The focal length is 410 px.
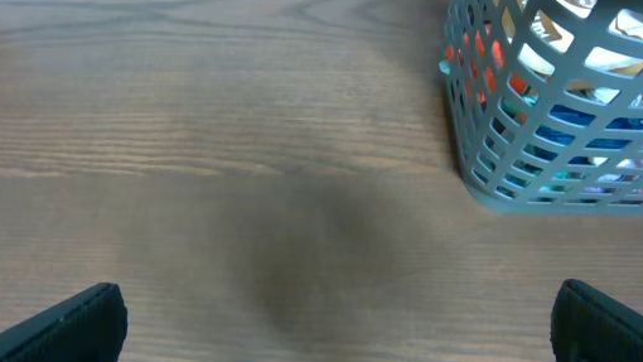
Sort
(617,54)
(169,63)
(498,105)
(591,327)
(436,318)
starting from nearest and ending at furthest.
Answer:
(591,327) < (617,54) < (498,105) < (436,318) < (169,63)

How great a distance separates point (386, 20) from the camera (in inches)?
20.73

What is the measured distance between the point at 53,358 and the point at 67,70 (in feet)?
1.672

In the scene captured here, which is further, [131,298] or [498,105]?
[131,298]

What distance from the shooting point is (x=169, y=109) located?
17.80 inches

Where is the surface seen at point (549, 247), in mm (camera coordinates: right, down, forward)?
(205, 60, 371)

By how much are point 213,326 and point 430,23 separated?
0.439 meters

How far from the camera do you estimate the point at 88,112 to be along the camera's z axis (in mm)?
449

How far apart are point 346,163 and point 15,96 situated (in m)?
0.389

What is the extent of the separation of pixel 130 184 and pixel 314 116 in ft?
0.659

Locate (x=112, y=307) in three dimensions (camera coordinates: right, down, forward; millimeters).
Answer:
(-48, 29, 95)

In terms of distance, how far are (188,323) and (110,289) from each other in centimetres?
26.8

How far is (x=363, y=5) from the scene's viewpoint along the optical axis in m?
0.543

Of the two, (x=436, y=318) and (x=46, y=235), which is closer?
(x=436, y=318)

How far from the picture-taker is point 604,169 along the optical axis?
0.936ft

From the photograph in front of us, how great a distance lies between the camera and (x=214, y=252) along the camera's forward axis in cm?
36.8

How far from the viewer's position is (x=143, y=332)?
1.094 feet

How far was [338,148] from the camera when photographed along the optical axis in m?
0.425

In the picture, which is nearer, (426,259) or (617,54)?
(617,54)

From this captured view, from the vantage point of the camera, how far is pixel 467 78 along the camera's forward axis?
340 mm

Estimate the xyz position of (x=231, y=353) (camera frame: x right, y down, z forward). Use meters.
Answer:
(-0.071, 0.136, 0.326)

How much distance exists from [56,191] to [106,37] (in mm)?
225

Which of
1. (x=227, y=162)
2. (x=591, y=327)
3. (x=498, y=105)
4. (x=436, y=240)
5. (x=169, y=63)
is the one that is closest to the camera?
(x=591, y=327)
